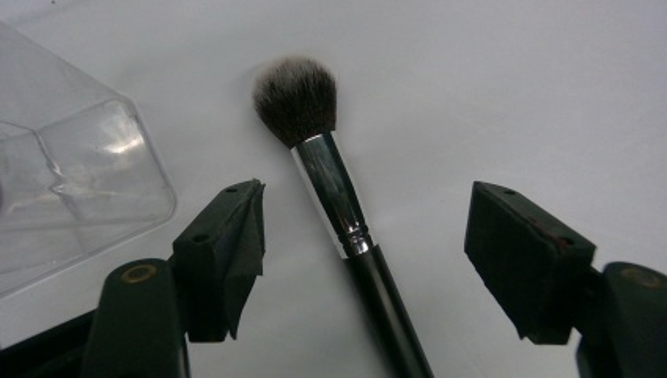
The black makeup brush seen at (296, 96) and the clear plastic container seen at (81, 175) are 101 millimetres apart.
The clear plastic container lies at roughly 148 millimetres from the camera.
